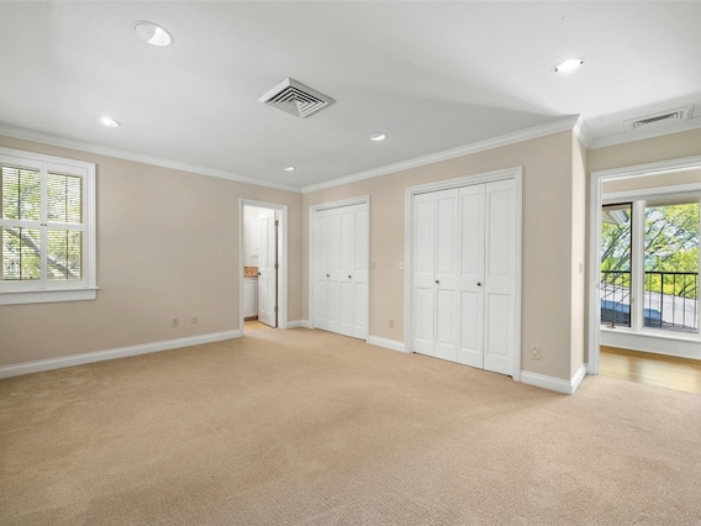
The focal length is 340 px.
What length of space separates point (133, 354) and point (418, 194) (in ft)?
13.5

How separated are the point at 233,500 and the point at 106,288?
11.2 ft

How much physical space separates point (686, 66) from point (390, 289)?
135 inches

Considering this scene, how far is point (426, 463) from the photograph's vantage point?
2.02 metres

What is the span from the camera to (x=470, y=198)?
3.91m

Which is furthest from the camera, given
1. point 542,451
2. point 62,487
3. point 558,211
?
point 558,211

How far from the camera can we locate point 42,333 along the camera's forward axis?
11.9 ft

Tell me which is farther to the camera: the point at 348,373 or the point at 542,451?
the point at 348,373

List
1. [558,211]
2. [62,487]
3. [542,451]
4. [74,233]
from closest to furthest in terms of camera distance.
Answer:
[62,487], [542,451], [558,211], [74,233]

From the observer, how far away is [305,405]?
9.26ft

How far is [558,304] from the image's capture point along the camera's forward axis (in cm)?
324

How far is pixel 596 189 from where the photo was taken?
11.9 ft

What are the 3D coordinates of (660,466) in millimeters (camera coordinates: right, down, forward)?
(1842, 1204, 2032)

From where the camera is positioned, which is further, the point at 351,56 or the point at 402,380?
the point at 402,380

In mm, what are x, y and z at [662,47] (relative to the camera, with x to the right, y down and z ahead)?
(1885, -1303, 2071)

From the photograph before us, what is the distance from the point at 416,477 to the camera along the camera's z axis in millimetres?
1896

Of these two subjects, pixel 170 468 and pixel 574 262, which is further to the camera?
pixel 574 262

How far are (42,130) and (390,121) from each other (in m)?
3.55

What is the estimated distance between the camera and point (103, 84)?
2534mm

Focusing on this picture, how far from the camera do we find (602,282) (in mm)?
5346

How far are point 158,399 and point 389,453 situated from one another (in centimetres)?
206

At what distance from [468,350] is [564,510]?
2.30 meters

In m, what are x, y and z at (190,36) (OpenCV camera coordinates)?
(-0.92, -1.31, 1.97)
